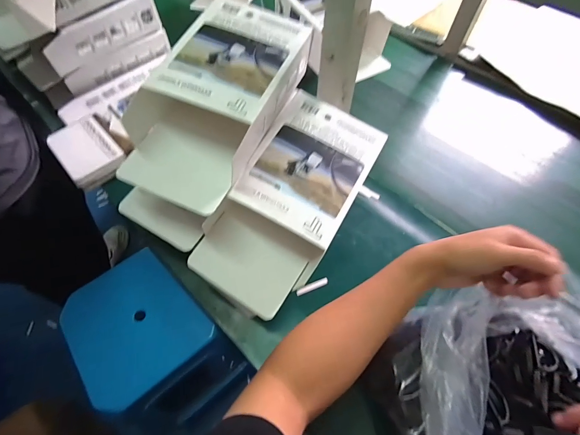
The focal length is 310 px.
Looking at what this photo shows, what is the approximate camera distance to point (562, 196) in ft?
1.72

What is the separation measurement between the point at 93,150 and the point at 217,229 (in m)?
0.29

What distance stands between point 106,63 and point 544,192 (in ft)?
2.74

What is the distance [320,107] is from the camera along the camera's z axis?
1.291ft

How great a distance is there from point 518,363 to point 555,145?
0.47 metres

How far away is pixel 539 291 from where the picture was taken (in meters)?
0.29

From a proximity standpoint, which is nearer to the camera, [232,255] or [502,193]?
[232,255]

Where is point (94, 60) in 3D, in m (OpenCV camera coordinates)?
(-0.366, -0.295, 0.570)

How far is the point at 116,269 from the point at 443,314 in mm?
672

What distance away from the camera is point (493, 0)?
2.850 ft

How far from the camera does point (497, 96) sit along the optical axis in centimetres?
63.8

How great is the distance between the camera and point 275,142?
0.37m

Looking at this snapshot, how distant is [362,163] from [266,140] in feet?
0.39

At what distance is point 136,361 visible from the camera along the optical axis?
66.7 cm

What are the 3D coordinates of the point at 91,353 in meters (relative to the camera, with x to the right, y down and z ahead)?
(-0.413, 0.281, 0.659)

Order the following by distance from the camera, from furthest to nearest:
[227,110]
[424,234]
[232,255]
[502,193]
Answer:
[502,193] → [424,234] → [232,255] → [227,110]

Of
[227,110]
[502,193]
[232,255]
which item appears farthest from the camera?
[502,193]

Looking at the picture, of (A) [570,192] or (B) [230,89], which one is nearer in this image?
(B) [230,89]

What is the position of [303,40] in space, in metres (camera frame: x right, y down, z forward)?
(0.017, -0.215, 0.367)

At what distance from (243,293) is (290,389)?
0.12 meters

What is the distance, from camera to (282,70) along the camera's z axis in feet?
1.12

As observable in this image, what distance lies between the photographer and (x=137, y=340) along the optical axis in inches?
26.81
